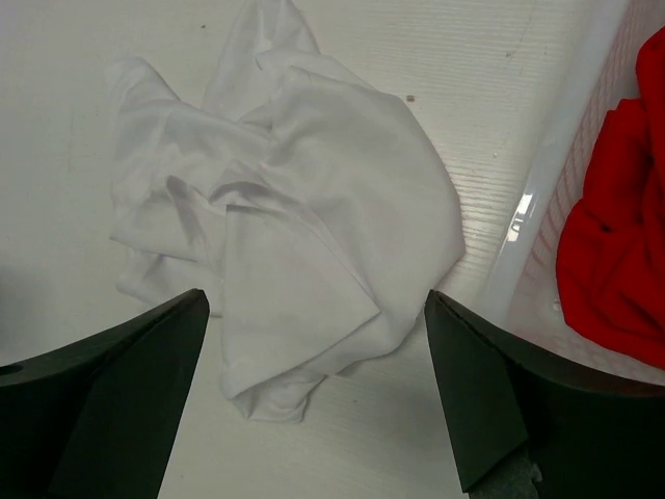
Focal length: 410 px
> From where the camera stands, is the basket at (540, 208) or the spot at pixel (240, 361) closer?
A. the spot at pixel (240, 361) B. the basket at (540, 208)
B
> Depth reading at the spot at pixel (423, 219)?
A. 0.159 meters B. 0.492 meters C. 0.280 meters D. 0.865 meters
C
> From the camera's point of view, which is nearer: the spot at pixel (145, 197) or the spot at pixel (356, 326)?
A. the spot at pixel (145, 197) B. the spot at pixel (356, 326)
B
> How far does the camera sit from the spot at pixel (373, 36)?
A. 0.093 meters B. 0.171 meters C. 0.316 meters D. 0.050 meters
C
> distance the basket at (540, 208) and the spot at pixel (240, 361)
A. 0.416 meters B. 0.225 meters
B
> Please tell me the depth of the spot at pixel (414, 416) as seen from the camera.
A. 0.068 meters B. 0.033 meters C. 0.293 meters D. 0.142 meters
C
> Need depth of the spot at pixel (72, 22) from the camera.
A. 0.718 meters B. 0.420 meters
B
